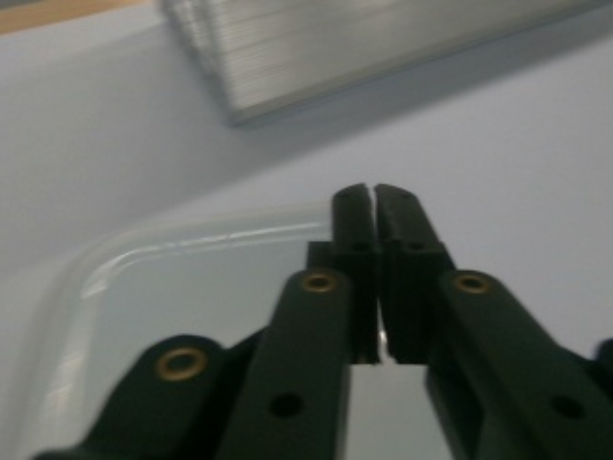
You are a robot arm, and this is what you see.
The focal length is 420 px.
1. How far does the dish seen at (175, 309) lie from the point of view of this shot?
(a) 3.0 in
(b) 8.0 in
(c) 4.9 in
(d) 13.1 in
(b)
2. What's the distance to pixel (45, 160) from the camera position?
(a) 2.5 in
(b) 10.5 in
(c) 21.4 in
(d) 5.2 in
(b)
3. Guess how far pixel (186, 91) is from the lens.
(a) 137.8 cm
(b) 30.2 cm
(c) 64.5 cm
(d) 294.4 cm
(b)
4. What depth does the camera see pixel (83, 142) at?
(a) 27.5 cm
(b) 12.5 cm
(a)
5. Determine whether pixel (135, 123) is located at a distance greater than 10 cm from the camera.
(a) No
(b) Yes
(b)
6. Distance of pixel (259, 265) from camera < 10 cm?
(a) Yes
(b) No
(b)
